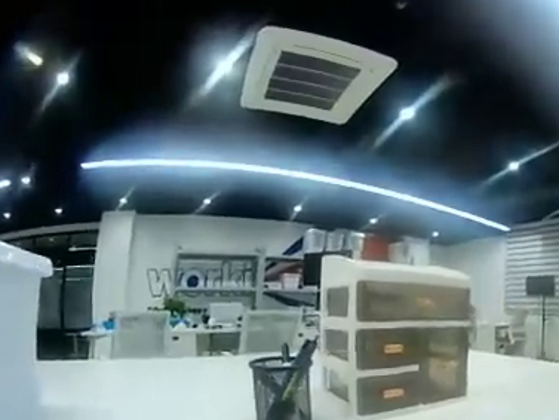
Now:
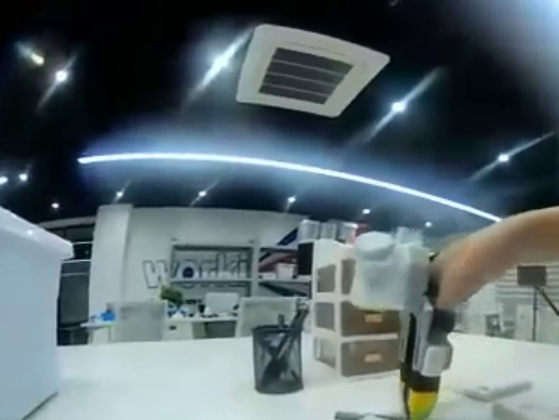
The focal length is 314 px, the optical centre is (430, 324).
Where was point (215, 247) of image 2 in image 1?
[220, 255]
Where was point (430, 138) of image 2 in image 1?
[439, 146]
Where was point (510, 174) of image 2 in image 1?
[520, 183]
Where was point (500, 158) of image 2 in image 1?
[510, 166]
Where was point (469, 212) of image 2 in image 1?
[479, 223]
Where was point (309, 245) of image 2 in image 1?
[316, 257]
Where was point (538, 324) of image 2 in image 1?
[547, 334]
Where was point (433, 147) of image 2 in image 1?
[442, 155]
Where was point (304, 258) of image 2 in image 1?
[310, 269]
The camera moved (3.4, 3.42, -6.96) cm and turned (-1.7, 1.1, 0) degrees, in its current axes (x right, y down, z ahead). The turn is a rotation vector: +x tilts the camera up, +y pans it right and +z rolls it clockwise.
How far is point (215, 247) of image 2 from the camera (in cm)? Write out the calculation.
In image 1: (220, 255)
Lens distortion: too large to triangulate
Depth ≈ 413.6 cm
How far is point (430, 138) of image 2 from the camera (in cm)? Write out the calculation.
In image 1: (439, 146)
Lens distortion: too large to triangulate
Depth ≈ 312.1 cm
